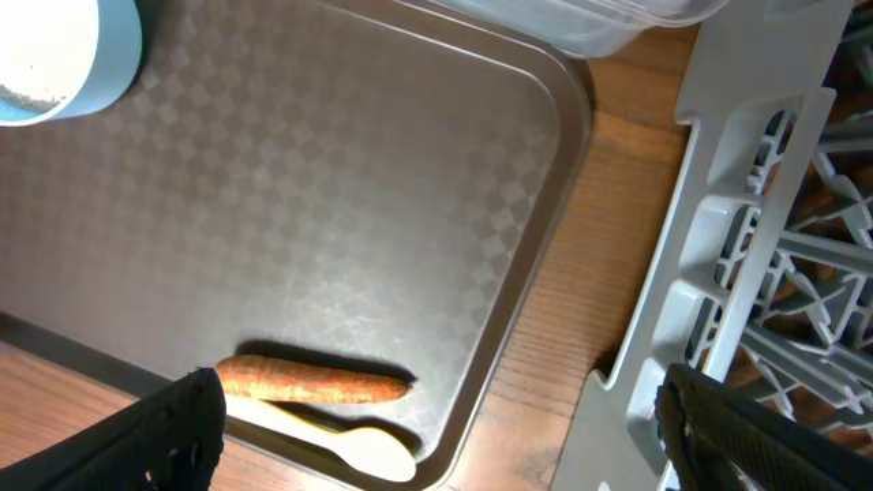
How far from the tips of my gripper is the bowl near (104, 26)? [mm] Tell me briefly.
Around 266 millimetres, I'd say.
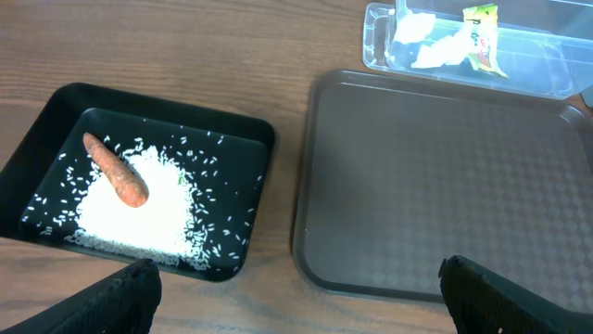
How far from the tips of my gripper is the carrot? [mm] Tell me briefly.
Around 295 millimetres, I'd say.
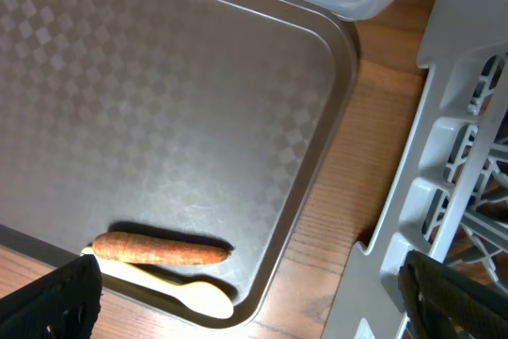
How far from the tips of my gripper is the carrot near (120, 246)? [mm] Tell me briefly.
Around 215 millimetres, I'd say.
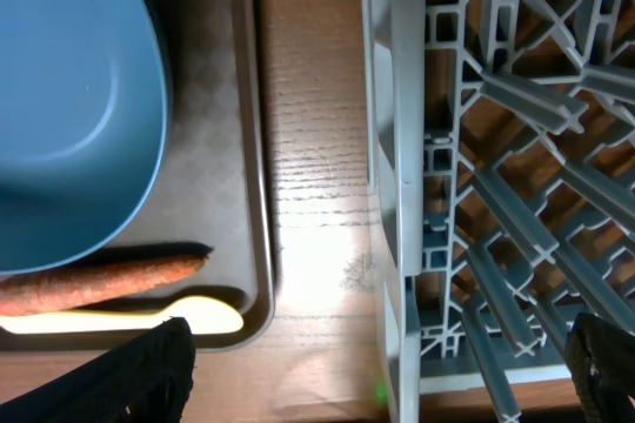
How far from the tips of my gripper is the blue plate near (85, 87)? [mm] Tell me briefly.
Around 200 millimetres, I'd say.
